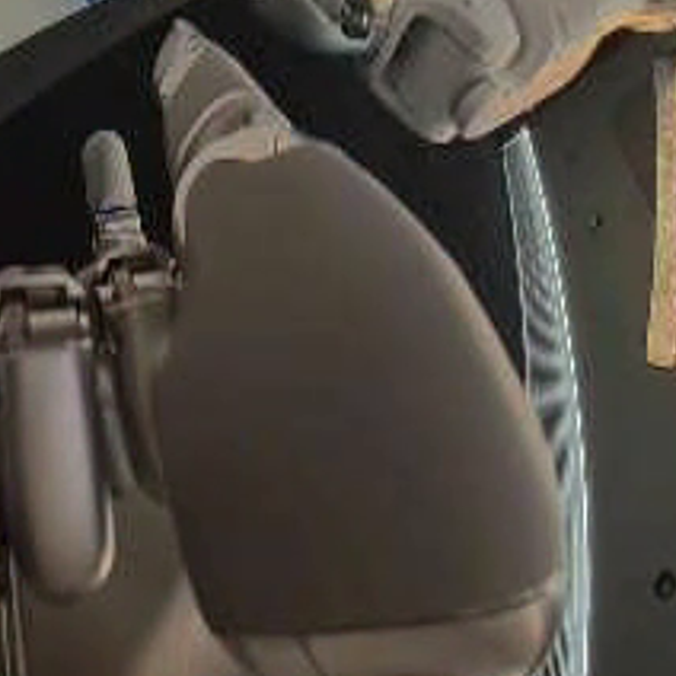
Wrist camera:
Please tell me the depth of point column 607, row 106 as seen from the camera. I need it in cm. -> 238.4 cm
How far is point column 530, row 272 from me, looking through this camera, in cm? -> 233.6 cm
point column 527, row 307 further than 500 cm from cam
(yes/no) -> No
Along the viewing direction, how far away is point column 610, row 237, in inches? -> 79.3 in
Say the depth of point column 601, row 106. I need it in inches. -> 95.8 in
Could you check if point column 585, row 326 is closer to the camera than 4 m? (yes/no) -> Yes
